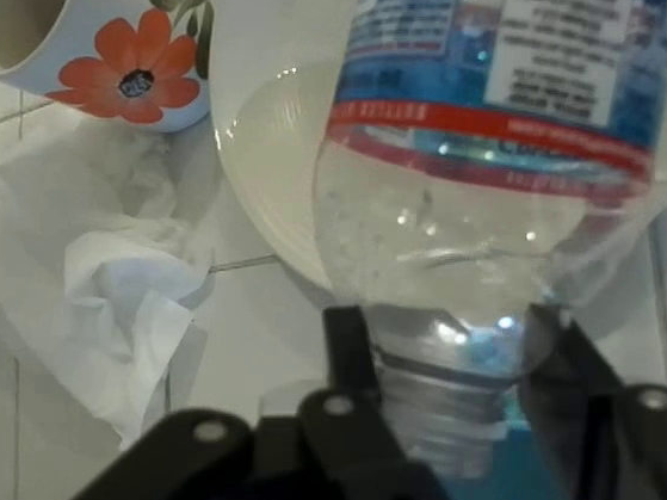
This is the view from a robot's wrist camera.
how far away is the spot at [359, 375] from the camera in this shot
approximately 13.7 centimeters
Work out how far the spot at [329, 67] is from the spot at [99, 368].
approximately 17.0 centimeters
In this picture, how far from the camera is the spot at [139, 161]?
approximately 41.5 centimeters
